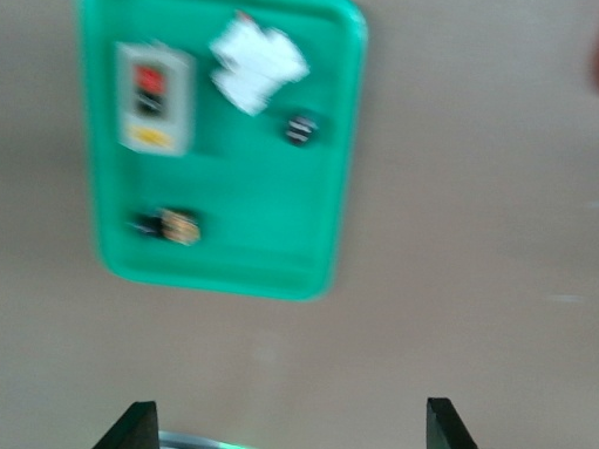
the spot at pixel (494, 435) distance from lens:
65 cm
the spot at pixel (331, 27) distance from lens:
44 cm
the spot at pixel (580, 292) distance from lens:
55 cm
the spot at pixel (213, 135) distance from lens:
50 cm
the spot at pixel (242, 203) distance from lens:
53 cm
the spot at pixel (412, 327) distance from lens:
58 cm
